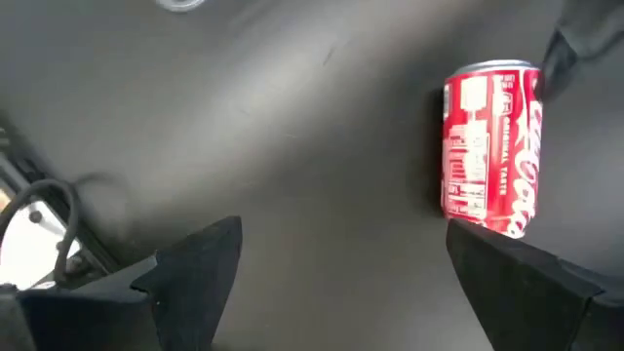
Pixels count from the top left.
Prompt: Tell me how far into the scene the spot at <284, 31> sits, measured from the camera. (in centimetres)
Response: The spot at <284, 31> sits about 26.3 cm away.

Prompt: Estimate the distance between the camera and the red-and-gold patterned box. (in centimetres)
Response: I can't answer that: there isn't a red-and-gold patterned box in the photo.

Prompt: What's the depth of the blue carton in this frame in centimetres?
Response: The camera can't see the blue carton from here.

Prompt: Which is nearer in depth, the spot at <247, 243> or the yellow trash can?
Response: I don't see any yellow trash can in this image.

Prompt: can visible? (Y/N)
Response: Y

